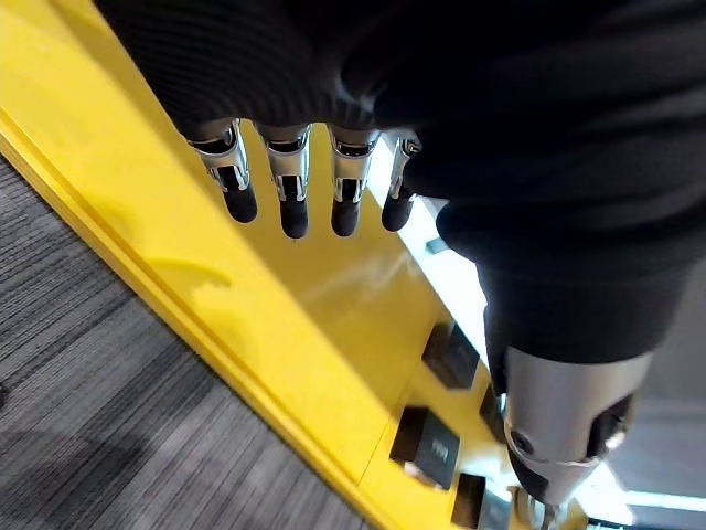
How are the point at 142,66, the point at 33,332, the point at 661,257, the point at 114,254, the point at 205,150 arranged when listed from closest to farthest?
the point at 661,257 → the point at 142,66 → the point at 205,150 → the point at 114,254 → the point at 33,332

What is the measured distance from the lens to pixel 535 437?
3.24 inches

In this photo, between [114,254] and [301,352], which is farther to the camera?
[301,352]

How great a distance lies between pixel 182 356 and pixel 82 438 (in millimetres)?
163

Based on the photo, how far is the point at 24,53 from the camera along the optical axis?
34.9 centimetres

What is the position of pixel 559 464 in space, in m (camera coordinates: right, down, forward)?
(0.049, 0.046, 0.082)

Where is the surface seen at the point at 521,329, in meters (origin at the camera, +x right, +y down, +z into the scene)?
(0.033, 0.011, 0.069)

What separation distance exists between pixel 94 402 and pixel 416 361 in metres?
0.510

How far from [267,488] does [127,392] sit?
29.6 cm

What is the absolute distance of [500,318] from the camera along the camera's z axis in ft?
0.236

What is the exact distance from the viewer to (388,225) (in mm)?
168

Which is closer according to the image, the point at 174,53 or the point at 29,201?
the point at 174,53

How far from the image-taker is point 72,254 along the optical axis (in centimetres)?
50.5

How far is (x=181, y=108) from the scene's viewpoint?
85 millimetres

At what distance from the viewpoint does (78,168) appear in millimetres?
362

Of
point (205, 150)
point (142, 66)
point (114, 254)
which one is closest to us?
point (142, 66)

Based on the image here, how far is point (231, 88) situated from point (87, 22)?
1.678 feet

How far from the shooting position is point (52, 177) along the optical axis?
1.164ft

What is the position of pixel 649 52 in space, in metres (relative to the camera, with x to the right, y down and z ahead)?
(0.035, -0.027, 0.040)

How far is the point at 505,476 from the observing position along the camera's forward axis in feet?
2.332

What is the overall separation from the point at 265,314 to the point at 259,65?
0.416m

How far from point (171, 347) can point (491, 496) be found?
0.647m
